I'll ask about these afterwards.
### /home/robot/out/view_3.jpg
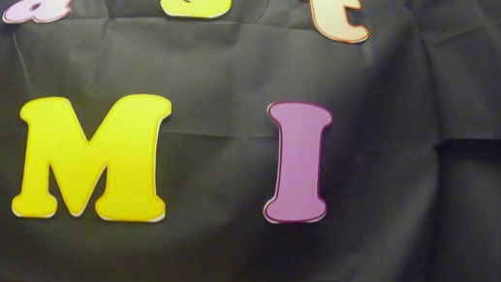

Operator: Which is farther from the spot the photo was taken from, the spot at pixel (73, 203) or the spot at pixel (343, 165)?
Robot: spot at pixel (343, 165)
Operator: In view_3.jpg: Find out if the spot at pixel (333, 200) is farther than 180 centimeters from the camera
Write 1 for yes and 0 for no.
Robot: 0
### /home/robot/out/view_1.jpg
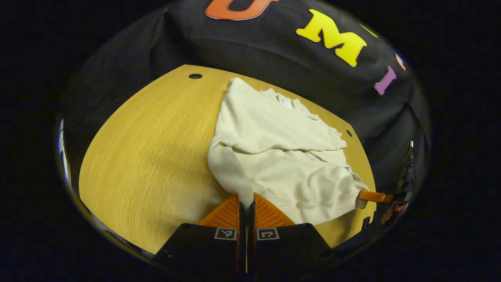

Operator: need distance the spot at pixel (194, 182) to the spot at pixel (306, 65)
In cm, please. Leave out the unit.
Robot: 59
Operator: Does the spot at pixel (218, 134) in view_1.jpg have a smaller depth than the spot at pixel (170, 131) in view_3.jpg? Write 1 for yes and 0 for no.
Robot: 1
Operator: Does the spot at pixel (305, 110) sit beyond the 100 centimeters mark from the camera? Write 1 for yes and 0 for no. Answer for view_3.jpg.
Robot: 0
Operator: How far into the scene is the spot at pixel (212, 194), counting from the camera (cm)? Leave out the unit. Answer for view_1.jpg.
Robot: 16
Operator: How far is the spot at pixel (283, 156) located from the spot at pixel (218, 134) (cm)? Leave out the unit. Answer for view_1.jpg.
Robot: 13
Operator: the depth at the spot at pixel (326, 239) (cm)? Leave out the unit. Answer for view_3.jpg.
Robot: 71
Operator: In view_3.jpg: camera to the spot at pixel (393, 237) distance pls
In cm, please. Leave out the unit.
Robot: 73
